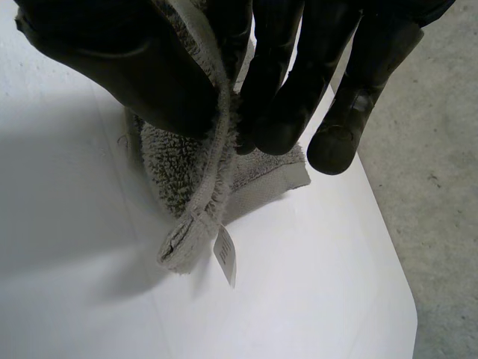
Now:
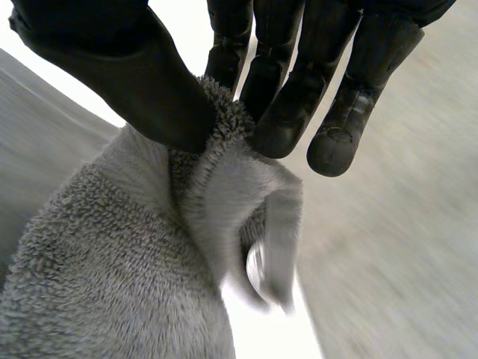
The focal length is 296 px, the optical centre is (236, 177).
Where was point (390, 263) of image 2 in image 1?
out of view
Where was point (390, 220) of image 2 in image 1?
out of view
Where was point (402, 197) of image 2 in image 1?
out of view
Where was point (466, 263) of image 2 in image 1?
out of view
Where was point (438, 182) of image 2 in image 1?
out of view
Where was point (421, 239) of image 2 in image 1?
out of view
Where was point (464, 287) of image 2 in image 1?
out of view
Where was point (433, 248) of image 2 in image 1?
out of view
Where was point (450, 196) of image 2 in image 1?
out of view
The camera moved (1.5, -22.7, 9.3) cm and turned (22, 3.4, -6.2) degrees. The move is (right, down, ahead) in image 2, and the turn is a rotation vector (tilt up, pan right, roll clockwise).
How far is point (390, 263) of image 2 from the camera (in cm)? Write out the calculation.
In image 1: out of view, so can't triangulate
Depth ~ 53.0 cm
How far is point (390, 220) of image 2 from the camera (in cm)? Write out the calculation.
In image 1: out of view, so can't triangulate
Depth ~ 54.9 cm
